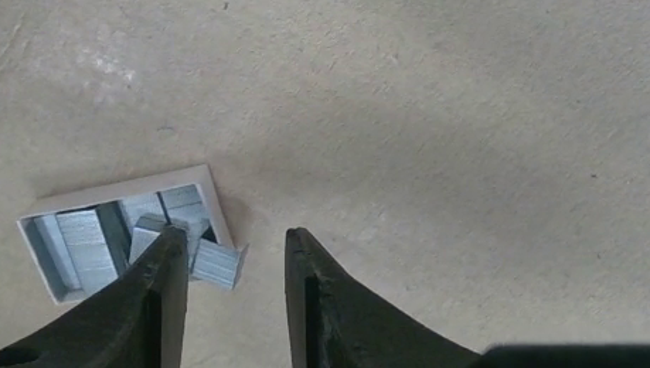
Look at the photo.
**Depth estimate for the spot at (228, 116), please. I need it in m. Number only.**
0.163

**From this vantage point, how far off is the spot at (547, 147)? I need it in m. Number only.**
0.167

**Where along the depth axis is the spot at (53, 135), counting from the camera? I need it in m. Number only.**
0.165

